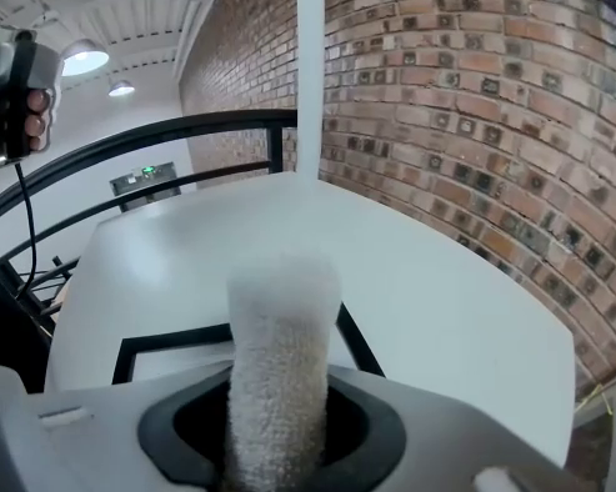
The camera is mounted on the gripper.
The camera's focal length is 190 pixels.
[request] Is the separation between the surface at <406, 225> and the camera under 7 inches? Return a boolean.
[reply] False
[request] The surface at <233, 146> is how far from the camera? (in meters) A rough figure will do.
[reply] 1.74 meters
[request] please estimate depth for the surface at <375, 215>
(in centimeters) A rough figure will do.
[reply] 35 centimeters
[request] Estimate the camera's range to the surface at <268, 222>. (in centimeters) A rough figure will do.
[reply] 29 centimeters
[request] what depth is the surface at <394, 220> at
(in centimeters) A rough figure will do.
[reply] 34 centimeters
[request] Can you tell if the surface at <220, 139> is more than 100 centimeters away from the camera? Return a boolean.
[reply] True
